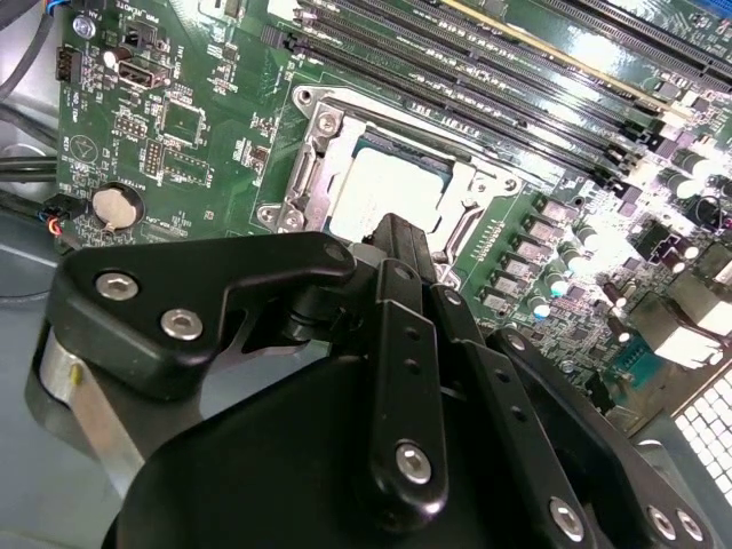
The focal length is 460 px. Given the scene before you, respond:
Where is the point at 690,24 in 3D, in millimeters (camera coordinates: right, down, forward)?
(119, -90, 164)

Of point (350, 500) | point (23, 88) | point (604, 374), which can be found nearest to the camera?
point (350, 500)

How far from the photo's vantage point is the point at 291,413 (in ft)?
0.239

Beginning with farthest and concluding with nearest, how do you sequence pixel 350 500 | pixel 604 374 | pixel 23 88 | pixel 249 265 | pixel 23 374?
pixel 604 374 > pixel 23 88 > pixel 23 374 > pixel 249 265 > pixel 350 500

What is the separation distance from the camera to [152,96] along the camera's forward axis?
0.188 meters

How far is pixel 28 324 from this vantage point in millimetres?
192

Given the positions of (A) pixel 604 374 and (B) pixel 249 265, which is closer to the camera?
(B) pixel 249 265

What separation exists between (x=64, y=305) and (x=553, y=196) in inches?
7.44

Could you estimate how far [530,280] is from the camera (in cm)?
22.3

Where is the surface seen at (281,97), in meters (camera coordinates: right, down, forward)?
(-0.034, -0.071, 0.185)

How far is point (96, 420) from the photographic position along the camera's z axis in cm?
7.1

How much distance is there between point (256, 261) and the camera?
0.098 metres

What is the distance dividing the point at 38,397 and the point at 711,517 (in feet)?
0.785

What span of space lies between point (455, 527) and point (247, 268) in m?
0.061

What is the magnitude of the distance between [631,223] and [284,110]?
0.163m

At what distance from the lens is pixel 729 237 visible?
0.666ft

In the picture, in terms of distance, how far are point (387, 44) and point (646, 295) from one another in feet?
0.564

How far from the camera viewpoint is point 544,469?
74 mm

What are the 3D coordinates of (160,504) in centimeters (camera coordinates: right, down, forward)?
(-2.4, 2.7, 5.2)

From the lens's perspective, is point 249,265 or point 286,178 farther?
point 286,178

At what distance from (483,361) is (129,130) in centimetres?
18.0

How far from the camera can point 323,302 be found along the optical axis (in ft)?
0.363

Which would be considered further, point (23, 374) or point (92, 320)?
point (23, 374)
